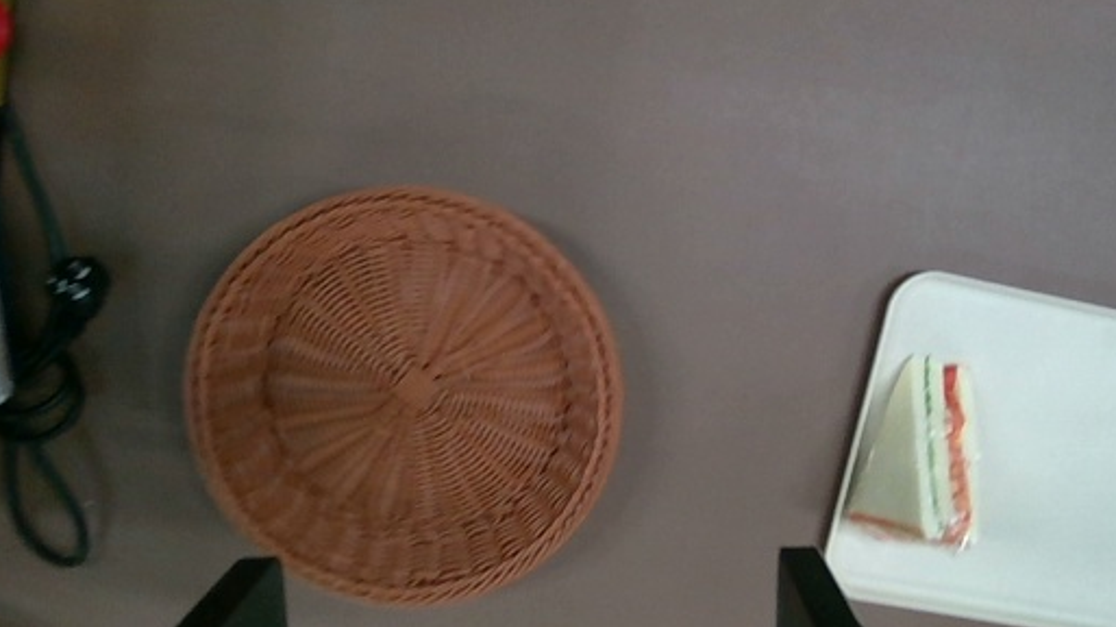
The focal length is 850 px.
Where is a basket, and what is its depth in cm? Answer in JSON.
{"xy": [403, 390], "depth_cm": 61.4}
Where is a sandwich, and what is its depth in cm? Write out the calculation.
Position in the image: (921, 458)
Endpoints: (905, 538), (948, 365)
Size in the image = √((948 − 905)² + (538 − 365)²) = 178 px
True size ≈ 13.5 cm
Depth = focal length × true size ÷ size in the image = 850 × 13.5 ÷ 178 = 64.5 cm
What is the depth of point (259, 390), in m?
0.60
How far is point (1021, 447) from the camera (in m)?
0.67
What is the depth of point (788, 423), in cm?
65.2
